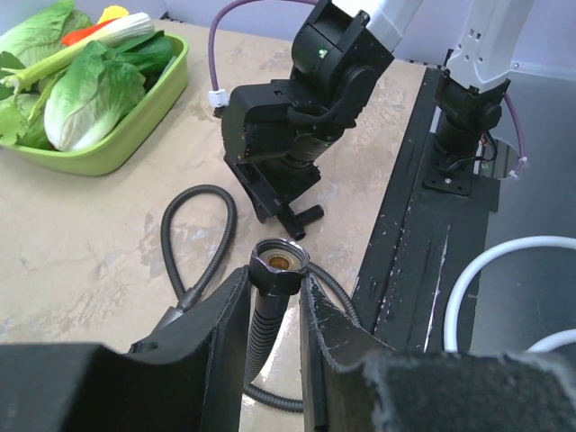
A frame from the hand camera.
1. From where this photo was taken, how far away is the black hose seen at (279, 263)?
0.142 meters
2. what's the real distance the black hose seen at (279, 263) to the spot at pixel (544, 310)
0.437 meters
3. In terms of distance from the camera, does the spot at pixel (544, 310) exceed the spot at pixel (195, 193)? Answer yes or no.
no
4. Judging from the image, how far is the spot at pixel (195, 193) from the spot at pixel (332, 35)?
0.348 meters
